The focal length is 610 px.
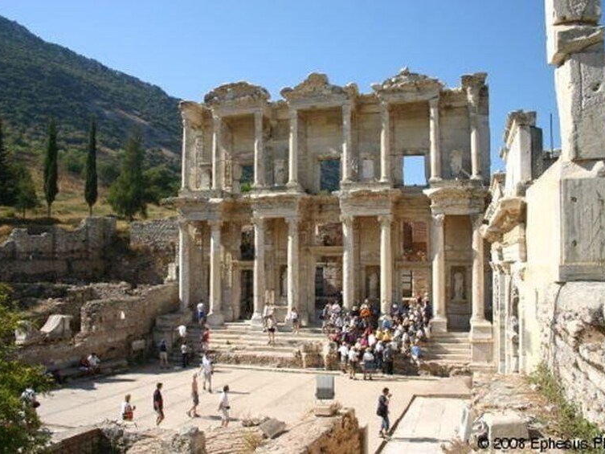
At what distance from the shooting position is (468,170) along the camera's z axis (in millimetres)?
24862

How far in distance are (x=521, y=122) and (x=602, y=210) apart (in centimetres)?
476

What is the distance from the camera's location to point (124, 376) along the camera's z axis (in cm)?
2105

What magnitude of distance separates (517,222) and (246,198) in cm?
1655

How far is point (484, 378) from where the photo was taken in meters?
10.5

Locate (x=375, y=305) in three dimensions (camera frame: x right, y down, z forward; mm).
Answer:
(3095, 3333, 25976)

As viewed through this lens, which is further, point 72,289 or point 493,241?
point 72,289

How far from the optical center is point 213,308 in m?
26.4

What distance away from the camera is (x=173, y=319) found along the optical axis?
2535cm

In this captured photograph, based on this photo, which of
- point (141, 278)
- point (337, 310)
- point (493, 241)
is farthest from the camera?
point (141, 278)

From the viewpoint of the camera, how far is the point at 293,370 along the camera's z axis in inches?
845

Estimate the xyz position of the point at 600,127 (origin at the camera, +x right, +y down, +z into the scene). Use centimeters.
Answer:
(388, -130, 801)

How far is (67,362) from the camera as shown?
20303 millimetres

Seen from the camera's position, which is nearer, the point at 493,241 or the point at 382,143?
the point at 493,241

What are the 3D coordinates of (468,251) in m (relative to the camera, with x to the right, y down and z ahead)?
(6.69, 1.00, 24.72)

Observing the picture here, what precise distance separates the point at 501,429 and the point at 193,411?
1083 centimetres

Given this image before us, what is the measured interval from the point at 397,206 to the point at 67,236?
61.7ft

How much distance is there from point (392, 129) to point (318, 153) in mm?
3420

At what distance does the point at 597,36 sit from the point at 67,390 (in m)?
16.8

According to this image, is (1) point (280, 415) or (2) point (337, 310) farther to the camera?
(2) point (337, 310)

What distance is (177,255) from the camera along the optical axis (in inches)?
1181

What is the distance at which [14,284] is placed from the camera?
29.1 metres

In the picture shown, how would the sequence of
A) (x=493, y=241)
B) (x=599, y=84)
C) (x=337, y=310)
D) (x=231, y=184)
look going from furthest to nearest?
1. (x=231, y=184)
2. (x=337, y=310)
3. (x=493, y=241)
4. (x=599, y=84)
